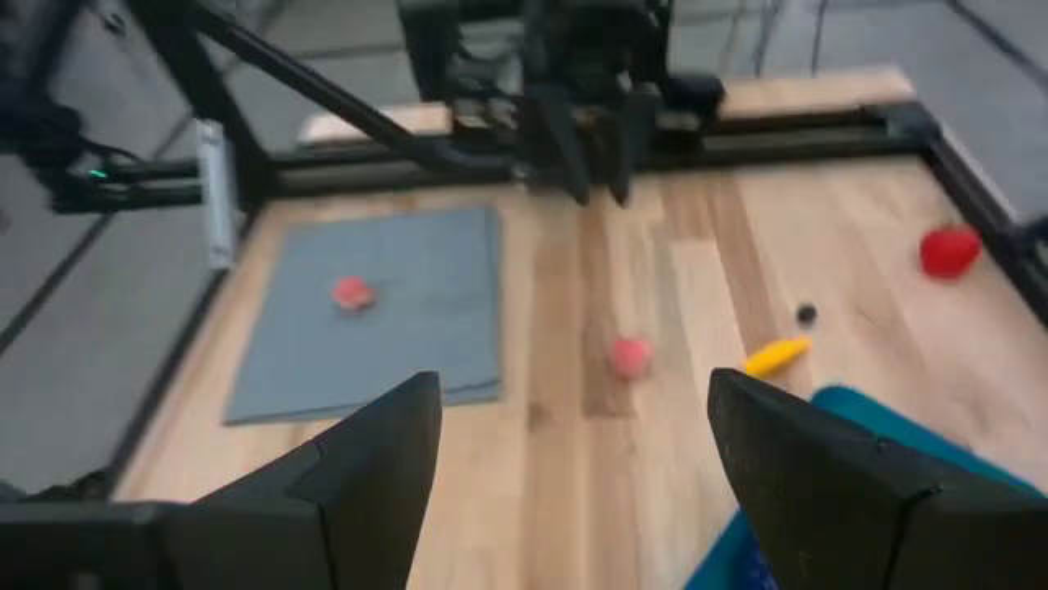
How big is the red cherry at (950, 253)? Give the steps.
Real size ≈ 4.3 cm
Endpoints: (950, 226), (950, 277)
Size in the image = 277 - 226 = 51 px
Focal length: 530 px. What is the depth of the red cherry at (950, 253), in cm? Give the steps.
Depth = focal length × real size / size in the image = 530 × 4.3 / 51 = 44.7 cm
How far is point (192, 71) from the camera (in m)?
0.505
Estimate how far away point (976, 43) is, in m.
2.235
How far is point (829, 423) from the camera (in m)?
0.078
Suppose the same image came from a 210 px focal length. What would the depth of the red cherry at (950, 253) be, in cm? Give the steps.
Depth = focal length × real size / size in the image = 210 × 4.3 / 51 = 17.7 cm
